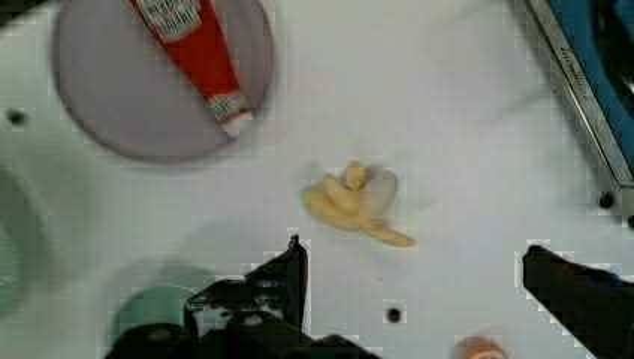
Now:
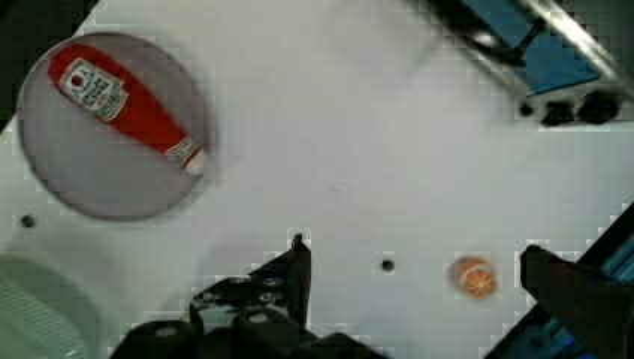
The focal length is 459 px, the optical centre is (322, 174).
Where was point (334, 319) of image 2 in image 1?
hidden
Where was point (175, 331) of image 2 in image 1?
on the gripper
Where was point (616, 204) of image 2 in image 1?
hidden
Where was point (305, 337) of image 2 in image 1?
on the gripper
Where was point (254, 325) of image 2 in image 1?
on the gripper
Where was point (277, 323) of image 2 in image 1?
on the gripper
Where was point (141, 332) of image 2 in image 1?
on the gripper
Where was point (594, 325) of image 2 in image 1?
on the gripper
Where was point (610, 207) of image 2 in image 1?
hidden
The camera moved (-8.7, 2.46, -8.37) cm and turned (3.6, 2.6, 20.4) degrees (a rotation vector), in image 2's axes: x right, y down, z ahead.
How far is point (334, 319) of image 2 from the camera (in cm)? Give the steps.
Same point in image 1: hidden, so can't triangulate
Depth by eye ≈ 53.6 cm
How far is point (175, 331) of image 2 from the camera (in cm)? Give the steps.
Same point in image 1: it moves with the camera, so can't triangulate
Depth by eye ≈ 9.3 cm
